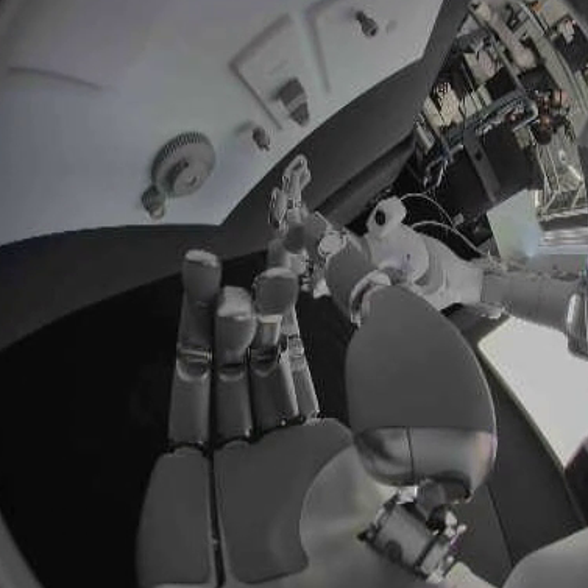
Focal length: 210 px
Depth comparison between the gear near (180, 162) and point (322, 178): which is farther?

point (322, 178)

Give the depth of point (281, 131) relative to the camera. (Unit: millimeters) No need to be exact.

232 mm

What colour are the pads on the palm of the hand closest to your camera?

Dark grey

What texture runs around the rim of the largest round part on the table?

Small ridged teeth

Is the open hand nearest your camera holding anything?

No, its fingers are open and its palm looks empty.

